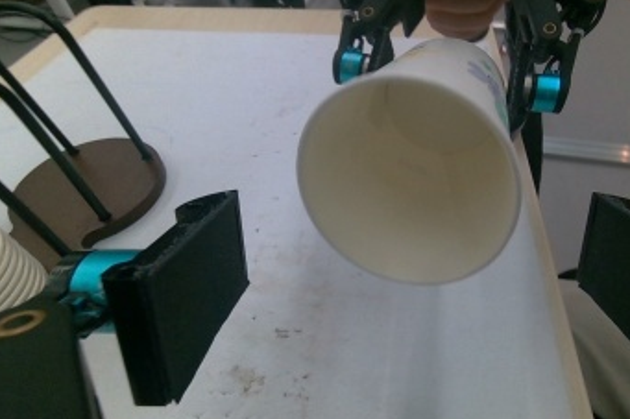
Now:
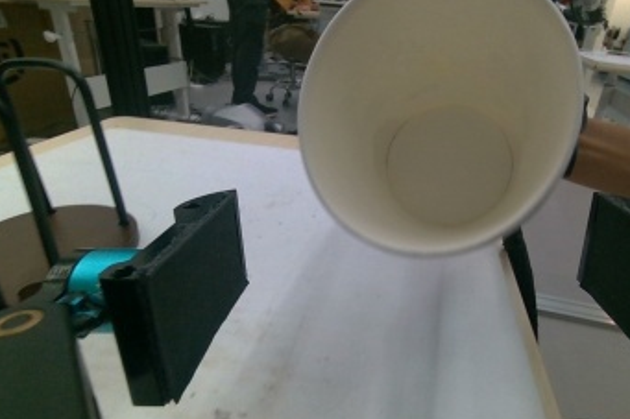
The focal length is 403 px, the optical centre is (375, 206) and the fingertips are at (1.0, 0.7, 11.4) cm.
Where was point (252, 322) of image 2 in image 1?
[289, 246]
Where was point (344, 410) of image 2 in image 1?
[380, 319]
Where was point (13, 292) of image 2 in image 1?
[77, 243]
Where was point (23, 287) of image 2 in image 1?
[82, 237]
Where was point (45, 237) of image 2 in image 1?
[77, 185]
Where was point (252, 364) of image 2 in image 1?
[295, 286]
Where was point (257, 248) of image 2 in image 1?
[277, 163]
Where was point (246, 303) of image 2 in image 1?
[279, 226]
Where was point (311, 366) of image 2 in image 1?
[347, 282]
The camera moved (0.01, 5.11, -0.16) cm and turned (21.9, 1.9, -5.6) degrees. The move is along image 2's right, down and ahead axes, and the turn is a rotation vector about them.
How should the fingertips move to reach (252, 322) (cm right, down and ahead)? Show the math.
In image 1: (289, 246)
Lens distortion: small
Corrected for the turn = (289, 246) rotated by (-21.9, -1.9, 5.6) degrees = (252, 406)
Disparity in y = 406 − 322 = 84 px
Pixels from centre = 406 − 206 = 200 px
Depth = (focal length × move down − pixels from centre × move ahead) / disparity = (403 × 5.11 − 200 × (-0.16)) / 84 = (2059.33 − (-32)) / 84 = 2091.33 / 84 = 24.9 cm
Right of the camera = (x − centre x) × depth / focal length = (252 − 375) × 24.9 / 403 = -7.6 cm
Down from the camera = (y − centre y) × depth / focal length = (322 − 206) × 24.9 / 403 = 7.2 cm
Offset = (right, down, depth) − fingertips = (-7.6, 7.2, 24.9) − (1.0, 0.7, 11.4) = (-8.6, 6.5, 13.5) cm
If I closed now, would that point be between the fingertips? no
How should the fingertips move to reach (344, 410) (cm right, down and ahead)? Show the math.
In image 1: (380, 319)
Lens distortion: small
Corrected for the turn = (380, 319) rotated by (-21.9, -1.9, 5.6) degrees = (344, 515)
Disparity in y = 515 − 410 = 105 px
Pixels from centre = 515 − 206 = 309 px
Depth = (focal length × move down − pixels from centre × move ahead) / disparity = (403 × 5.11 − 309 × (-0.16)) / 105 = (2059.33 − (-49.44)) / 105 = 2108.77 / 105 = 20.1 cm
Right of the camera = (x − centre x) × depth / focal length = (344 − 375) × 20.1 / 403 = -1.5 cm
Down from the camera = (y − centre y) × depth / focal length = (410 − 206) × 20.1 / 403 = 10.2 cm
Offset = (right, down, depth) − fingertips = (-1.5, 10.2, 20.1) − (1.0, 0.7, 11.4) = (-2.5, 9.5, 8.7) cm
If I closed now, would that point be between the fingertips? no
